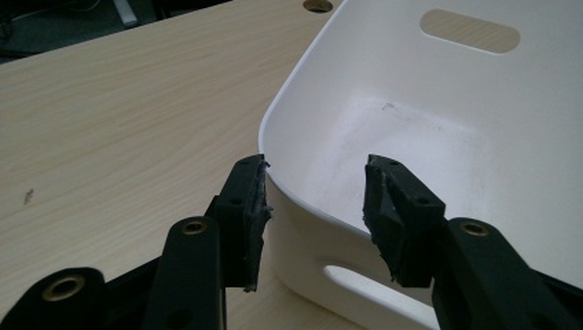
**closer one? pixel (502, 15) / pixel (382, 202)
Answer in a sentence.**
Between pixel (502, 15) and pixel (382, 202), the one more in the foreground is pixel (382, 202).

**What's the range from the camera to pixel (304, 25)? Tell me briefly.**
The depth of pixel (304, 25) is 45.9 cm.

**Depth reading at pixel (257, 90)? Tell me briefly.**
Pixel (257, 90) lies at roughly 36.3 cm from the camera.

**How far off is pixel (123, 300) from pixel (304, 25)? Answer in a sentence.**
The segment joining pixel (304, 25) and pixel (123, 300) has a length of 46.9 cm.

**Depth of pixel (123, 300) from the viewer? Answer in a sentence.**
As far as I can tell, pixel (123, 300) is 6.3 cm from the camera.

